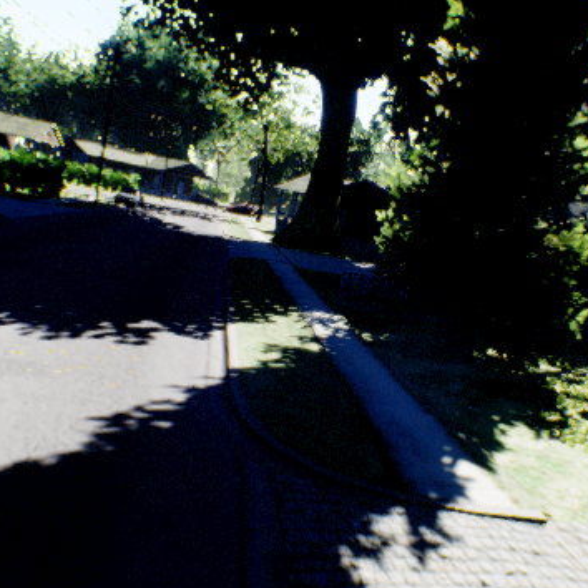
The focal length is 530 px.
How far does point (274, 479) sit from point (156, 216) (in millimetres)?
40031

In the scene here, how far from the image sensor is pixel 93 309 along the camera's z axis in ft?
38.9

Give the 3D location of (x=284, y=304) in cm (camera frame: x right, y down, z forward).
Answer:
(-21, 33, 1596)

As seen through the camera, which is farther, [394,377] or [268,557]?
[394,377]

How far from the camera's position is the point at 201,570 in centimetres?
439

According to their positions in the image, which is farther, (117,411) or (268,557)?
(117,411)

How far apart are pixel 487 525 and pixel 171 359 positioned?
590 cm

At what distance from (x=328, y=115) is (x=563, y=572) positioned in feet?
127

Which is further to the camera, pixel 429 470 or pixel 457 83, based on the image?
pixel 457 83

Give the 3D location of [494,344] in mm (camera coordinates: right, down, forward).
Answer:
(4846, 1228, 12420)

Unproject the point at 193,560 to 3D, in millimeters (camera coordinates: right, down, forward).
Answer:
(-808, 2198, 4490)

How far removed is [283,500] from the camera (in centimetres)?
558

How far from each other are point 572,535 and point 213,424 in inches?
179

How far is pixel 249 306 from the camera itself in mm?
14763

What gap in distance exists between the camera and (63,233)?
2320cm

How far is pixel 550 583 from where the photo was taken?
4851 millimetres

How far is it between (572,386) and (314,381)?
24.4 feet

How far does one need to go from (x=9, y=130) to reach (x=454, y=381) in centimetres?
6283

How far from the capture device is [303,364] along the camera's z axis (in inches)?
403

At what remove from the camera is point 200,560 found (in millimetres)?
4501

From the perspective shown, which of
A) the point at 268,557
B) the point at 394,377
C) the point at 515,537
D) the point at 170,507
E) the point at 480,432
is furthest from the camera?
the point at 394,377

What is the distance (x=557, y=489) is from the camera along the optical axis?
695 centimetres

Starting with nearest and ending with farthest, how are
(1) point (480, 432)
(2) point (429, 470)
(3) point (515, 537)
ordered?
(3) point (515, 537)
(2) point (429, 470)
(1) point (480, 432)
